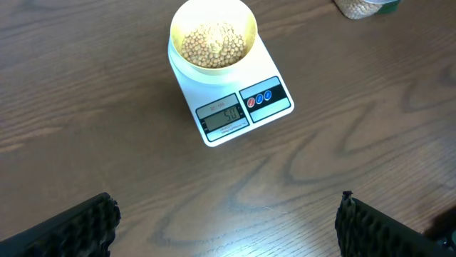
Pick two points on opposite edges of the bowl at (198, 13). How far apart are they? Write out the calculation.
Real size ≈ 11.7 cm
Edge pixels: (170, 37), (255, 37)
Size in the image = 255 - 170 = 85 px
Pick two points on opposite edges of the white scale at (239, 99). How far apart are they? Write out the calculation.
Real size ≈ 14.9 cm
Edge pixels: (185, 96), (271, 59)
Size in the image = sqrt((271 - 185)^2 + (96 - 59)^2) = 94 px
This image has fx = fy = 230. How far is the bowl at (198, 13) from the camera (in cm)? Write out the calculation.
Distance = focal length * real size / size in the image = 230 * 11.7 / 85 = 31.7 cm
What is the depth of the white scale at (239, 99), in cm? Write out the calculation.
Distance = focal length * real size / size in the image = 230 * 14.9 / 94 = 36.5 cm
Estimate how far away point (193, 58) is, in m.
0.335
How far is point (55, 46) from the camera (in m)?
0.396
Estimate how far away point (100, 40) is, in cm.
39.9
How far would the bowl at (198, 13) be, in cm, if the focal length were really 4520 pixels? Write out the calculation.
Distance = focal length * real size / size in the image = 4520 * 11.7 / 85 = 622.2 cm
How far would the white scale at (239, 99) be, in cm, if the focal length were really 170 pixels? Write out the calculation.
Distance = focal length * real size / size in the image = 170 * 14.9 / 94 = 26.9 cm
